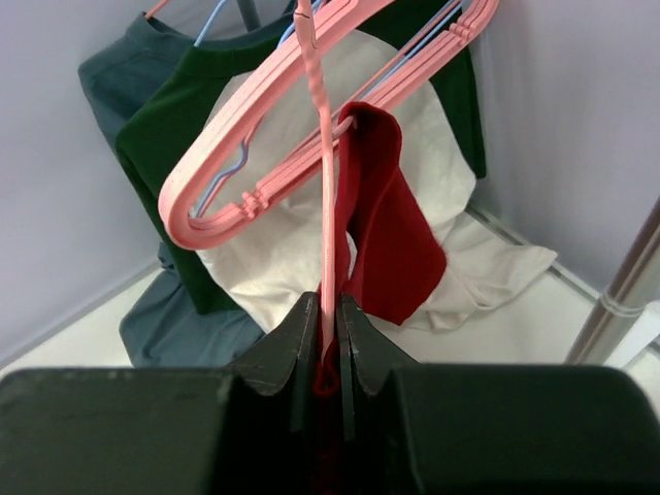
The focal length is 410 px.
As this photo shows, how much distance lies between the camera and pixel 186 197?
0.864 ft

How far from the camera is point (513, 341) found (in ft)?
1.599

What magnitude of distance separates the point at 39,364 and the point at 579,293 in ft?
2.573

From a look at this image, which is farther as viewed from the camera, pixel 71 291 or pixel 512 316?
pixel 71 291

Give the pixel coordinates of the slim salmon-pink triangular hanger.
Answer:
(326, 237)

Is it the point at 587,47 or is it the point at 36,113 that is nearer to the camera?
the point at 587,47

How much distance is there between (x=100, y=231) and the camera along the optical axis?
613 millimetres

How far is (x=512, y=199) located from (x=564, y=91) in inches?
7.70

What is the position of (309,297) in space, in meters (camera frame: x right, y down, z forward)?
(-0.006, 0.017, 0.136)

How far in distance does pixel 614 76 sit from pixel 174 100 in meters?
0.413

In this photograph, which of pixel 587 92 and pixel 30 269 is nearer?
pixel 587 92

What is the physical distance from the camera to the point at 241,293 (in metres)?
0.511

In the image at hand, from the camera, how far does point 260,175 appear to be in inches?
18.13

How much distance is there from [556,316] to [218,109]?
45.7 centimetres

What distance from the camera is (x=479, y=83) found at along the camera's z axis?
0.531 meters

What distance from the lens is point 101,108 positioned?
1.588 ft

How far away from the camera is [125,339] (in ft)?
2.003

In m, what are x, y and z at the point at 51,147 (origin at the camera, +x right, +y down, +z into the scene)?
(-0.346, -0.123, 0.504)
